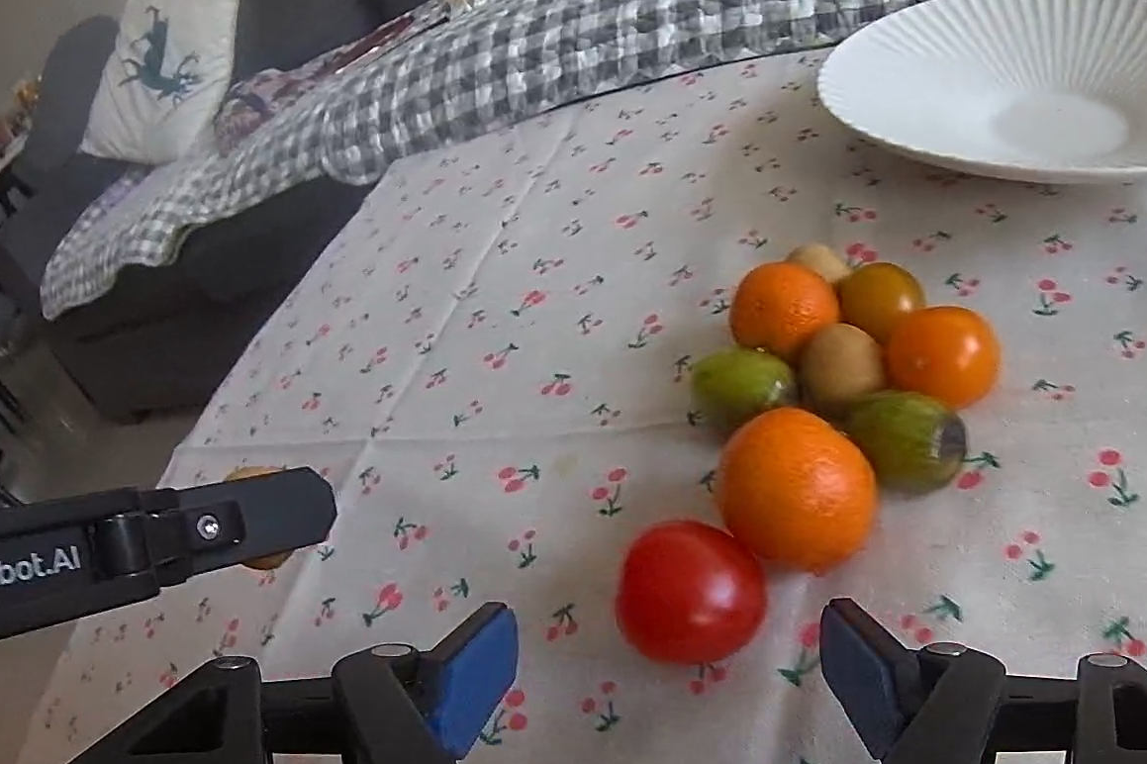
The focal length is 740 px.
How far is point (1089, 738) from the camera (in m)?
0.065
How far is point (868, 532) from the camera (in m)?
0.196
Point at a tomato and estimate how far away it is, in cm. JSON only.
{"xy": [695, 595], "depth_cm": 17.6}
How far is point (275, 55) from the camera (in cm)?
107.4
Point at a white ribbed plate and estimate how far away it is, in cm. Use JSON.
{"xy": [1018, 81], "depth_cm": 31.2}
